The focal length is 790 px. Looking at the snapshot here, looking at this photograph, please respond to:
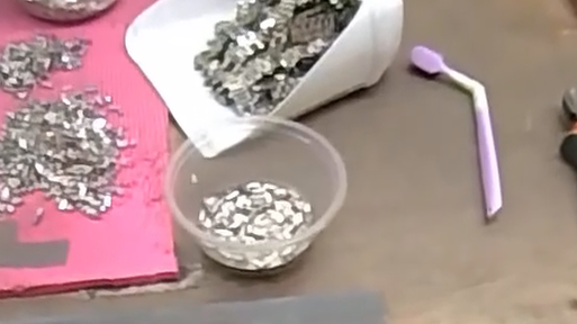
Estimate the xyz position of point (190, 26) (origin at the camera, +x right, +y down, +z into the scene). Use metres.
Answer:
(-0.078, -0.108, 0.632)

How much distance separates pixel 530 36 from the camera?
65.6cm

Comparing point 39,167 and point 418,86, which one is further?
point 418,86

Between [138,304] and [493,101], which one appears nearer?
[138,304]

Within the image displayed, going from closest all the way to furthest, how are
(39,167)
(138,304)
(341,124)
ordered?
(138,304)
(39,167)
(341,124)

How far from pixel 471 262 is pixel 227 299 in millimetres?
153

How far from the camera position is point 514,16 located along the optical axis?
67.1cm

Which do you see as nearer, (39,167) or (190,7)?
(39,167)

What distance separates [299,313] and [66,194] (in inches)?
6.89

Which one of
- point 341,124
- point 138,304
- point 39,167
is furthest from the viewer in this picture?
point 341,124

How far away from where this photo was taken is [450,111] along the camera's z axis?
594 millimetres

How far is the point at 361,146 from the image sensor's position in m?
0.579

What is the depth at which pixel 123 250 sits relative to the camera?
0.483 m

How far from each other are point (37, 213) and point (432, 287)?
255 mm

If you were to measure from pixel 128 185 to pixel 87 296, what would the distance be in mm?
83

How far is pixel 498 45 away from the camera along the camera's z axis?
650 mm

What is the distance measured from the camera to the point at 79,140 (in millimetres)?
542

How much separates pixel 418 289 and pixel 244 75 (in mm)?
213

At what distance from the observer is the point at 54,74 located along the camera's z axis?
0.601m

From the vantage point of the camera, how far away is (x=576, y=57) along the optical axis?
633 mm

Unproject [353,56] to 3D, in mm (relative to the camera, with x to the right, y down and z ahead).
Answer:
(45, -73, 556)

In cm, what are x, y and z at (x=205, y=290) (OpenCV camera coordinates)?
(-5.1, 7.9, 48.1)

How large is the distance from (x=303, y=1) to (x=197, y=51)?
9.2 cm
